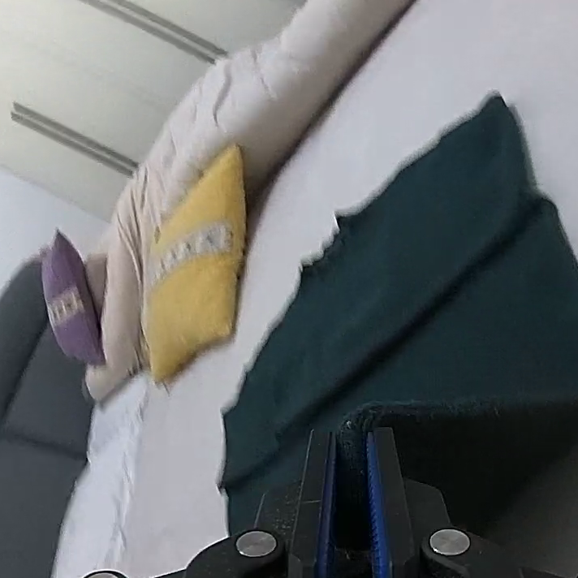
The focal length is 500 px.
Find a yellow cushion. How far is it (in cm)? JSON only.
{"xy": [193, 269], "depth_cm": 101.1}
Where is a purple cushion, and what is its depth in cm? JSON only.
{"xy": [71, 313], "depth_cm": 154.0}
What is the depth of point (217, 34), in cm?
221.9
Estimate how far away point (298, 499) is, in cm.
9.9
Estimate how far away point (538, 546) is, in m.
0.268
